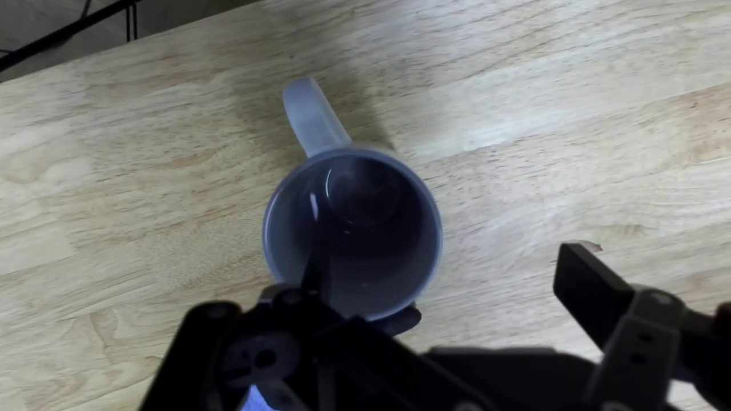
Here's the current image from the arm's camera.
Next, the distance between the mug located at (x=365, y=245) and the point at (x=434, y=370).
0.217 metres

How far away from the viewer does the mug located at (x=365, y=245) sit?
0.295 metres

I want to know how far the point at (x=403, y=180) is from the point at (x=384, y=127).
0.041 metres

Which one is closer up, the point at (x=270, y=225) or the point at (x=88, y=65)?
the point at (x=270, y=225)

Calculate the distance from the point at (x=270, y=225) to the point at (x=88, y=65).
0.221 metres

Tell me the distance from the viewpoint to the point at (x=193, y=97).
0.306 metres

Does the gap between the lens and the point at (x=434, y=370) exceed 0.13 metres? Write 1 for yes and 0 for no.
0

Camera distance of the point at (x=384, y=127)?
0.306 metres

